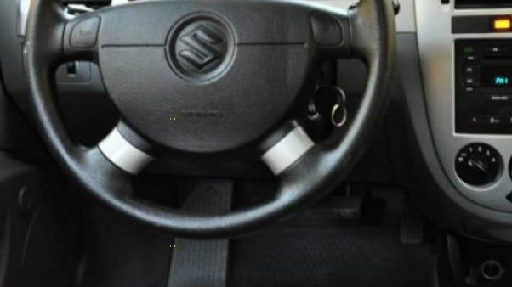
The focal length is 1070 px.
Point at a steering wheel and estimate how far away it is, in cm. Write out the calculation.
Pixel: (207, 61)
Edge pixels: (29, 79), (394, 43)
Span in the image = sqrt((394 - 29)**2 + (79 - 43)**2) = 367 px
True span ~ 36.7 cm
Depth = focal length * true span / span in the image = 1070 * 36.7 / 367 = 107.0 cm
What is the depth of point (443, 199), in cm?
127.5
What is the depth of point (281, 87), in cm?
106.5
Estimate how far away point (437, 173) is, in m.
1.269
